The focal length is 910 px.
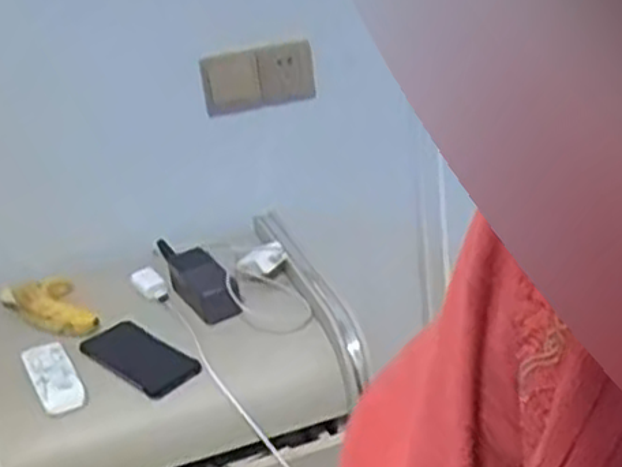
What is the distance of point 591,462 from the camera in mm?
257

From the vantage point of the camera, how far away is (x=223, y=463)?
1079 mm

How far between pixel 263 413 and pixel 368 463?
690 mm

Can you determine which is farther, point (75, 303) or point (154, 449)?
point (75, 303)

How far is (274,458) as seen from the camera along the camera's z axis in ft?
3.48

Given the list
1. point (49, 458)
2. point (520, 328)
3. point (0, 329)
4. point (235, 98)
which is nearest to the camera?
point (520, 328)

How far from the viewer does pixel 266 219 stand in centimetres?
141.9

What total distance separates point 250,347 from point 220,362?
0.05m

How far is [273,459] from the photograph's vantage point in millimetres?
1056

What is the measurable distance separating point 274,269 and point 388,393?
0.85 meters

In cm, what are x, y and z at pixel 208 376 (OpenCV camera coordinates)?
(-12.2, 16.9, 108.4)

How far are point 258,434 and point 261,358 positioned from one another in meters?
0.09

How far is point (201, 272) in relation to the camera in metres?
1.18

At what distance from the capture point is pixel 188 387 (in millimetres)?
1079

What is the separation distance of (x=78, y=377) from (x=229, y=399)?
0.582ft

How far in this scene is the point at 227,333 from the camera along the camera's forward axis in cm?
115.0

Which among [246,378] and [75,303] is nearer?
[246,378]

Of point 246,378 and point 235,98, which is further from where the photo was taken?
point 235,98

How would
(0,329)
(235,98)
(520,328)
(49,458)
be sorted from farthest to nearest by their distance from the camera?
(235,98) > (0,329) > (49,458) > (520,328)

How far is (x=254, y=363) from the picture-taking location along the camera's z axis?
1.11 m

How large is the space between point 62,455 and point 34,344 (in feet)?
0.56

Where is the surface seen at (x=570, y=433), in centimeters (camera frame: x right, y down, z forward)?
(7.5, 5.8, 26.0)

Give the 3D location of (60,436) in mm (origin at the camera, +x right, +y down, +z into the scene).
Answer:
(-283, 229, 1044)
